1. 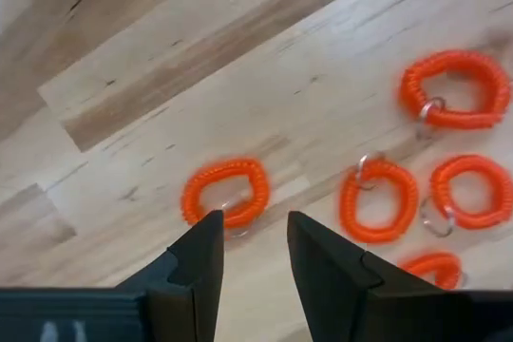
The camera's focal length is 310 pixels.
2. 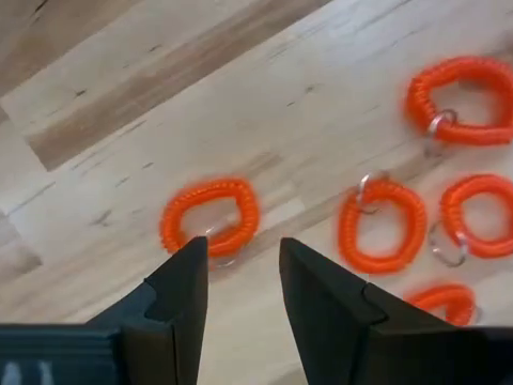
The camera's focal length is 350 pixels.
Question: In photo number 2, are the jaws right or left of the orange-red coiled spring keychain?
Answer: left

